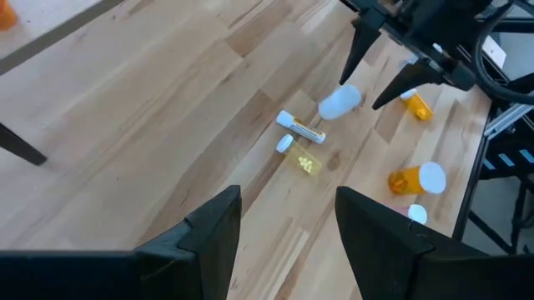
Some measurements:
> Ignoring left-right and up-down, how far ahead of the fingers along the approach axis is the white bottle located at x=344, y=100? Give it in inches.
About 10.7 in, forward only.
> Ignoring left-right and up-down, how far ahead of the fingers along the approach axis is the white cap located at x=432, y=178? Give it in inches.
About 9.7 in, forward only.
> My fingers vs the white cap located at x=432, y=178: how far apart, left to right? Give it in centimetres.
My estimate is 22.0 cm right.
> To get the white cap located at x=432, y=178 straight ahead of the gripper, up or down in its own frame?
Move the gripper down.
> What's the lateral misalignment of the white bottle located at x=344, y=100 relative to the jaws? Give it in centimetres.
About 9.1 cm right, I think.
